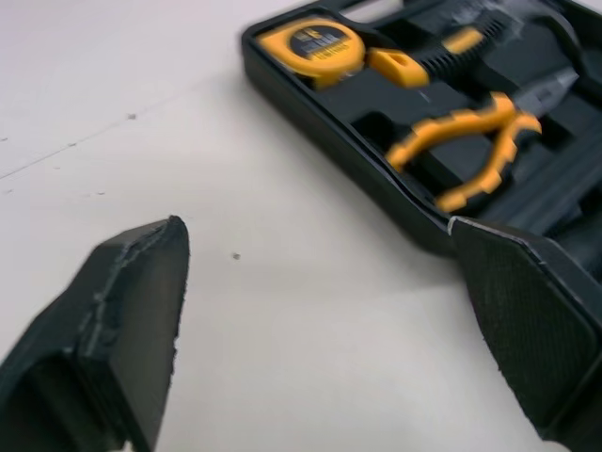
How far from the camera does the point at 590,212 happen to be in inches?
7.44

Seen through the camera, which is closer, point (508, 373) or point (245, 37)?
point (508, 373)

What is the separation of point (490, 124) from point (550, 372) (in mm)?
185

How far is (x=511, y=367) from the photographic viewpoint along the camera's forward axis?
0.074 meters

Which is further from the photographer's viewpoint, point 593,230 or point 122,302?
point 593,230

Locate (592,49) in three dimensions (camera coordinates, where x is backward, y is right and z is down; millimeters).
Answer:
(-257, 207, -125)

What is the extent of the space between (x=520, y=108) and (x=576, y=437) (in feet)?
0.709

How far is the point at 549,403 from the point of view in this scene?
0.064m

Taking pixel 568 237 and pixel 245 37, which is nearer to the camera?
pixel 568 237

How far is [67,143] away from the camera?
0.793 ft

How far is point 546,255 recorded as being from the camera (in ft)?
0.218

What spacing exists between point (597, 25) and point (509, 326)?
29.6cm

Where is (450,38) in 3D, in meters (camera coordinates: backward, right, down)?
(-0.253, 0.104, -0.130)

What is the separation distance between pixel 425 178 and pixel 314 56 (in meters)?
0.106

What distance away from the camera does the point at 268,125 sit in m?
0.244

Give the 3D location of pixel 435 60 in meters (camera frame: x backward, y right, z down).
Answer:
(-0.240, 0.090, -0.108)

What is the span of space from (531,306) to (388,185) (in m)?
0.125

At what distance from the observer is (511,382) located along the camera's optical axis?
2.94 inches

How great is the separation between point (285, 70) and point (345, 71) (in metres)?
0.040

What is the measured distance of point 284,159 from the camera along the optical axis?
22.7cm

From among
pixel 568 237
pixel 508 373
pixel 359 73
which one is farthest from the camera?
pixel 359 73

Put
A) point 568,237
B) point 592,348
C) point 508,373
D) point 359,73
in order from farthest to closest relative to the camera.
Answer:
point 359,73 > point 568,237 > point 508,373 > point 592,348

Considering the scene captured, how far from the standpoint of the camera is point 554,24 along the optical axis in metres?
0.263
